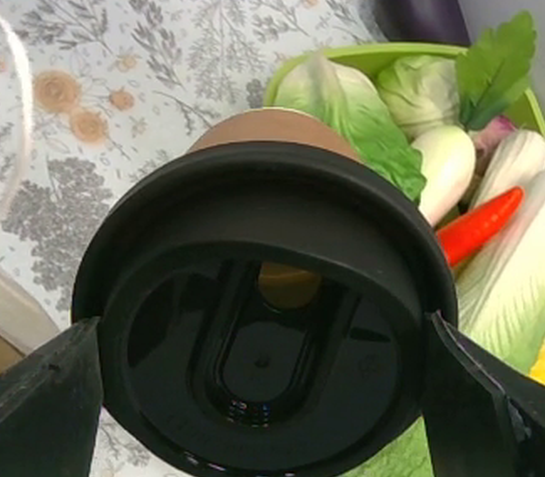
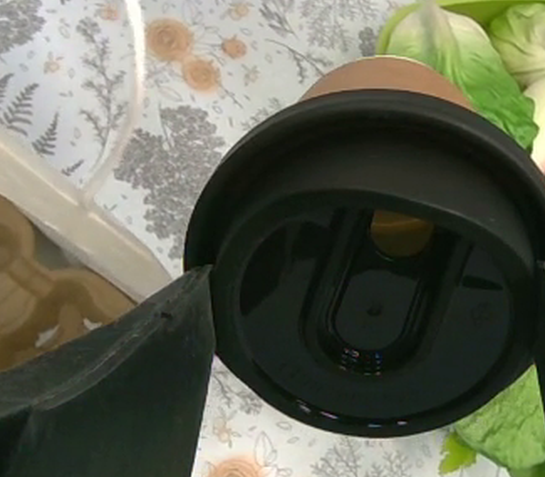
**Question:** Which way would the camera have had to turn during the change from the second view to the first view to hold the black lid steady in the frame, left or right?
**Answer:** left

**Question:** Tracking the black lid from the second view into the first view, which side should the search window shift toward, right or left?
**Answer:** left

